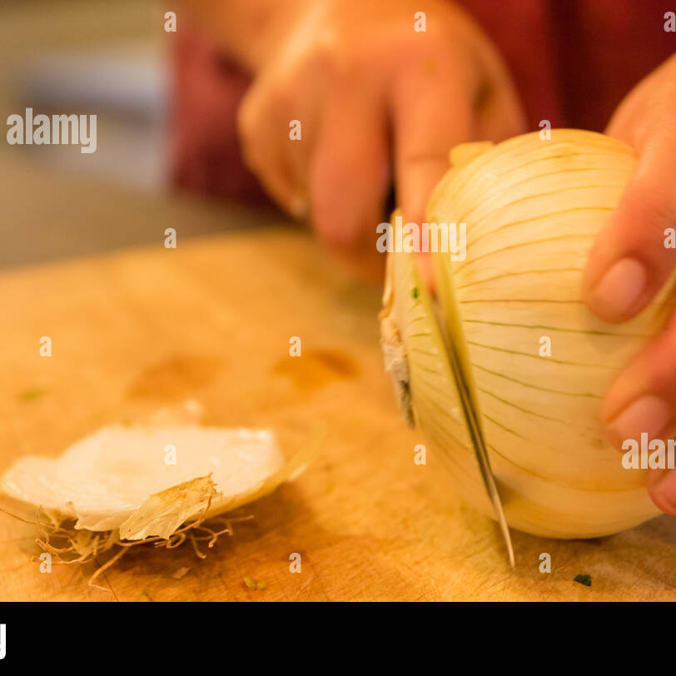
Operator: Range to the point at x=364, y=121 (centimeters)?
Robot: 47.9
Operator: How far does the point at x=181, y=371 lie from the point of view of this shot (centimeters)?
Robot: 49.0
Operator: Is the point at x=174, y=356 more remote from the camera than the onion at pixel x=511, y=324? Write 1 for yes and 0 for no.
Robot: 1
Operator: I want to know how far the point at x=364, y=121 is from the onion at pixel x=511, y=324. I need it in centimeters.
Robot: 15.2
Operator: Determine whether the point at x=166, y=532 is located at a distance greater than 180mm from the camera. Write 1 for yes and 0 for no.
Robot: 1
